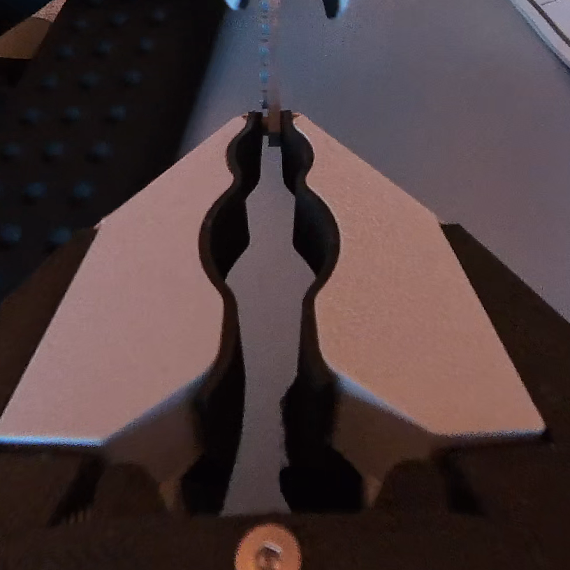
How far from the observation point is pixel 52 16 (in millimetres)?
426

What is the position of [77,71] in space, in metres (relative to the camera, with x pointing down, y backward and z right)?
(-0.107, -0.259, -0.102)

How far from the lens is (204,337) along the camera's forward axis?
0.079 m

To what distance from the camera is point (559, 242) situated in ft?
0.633

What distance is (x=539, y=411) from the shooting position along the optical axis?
72 mm

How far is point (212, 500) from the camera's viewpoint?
18.7cm

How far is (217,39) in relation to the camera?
0.278 metres

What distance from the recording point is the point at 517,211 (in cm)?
20.1

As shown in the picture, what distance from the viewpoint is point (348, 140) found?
23.2cm

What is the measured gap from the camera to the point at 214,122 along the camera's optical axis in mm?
253

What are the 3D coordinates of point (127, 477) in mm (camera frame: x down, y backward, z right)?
(19, -65, -17)
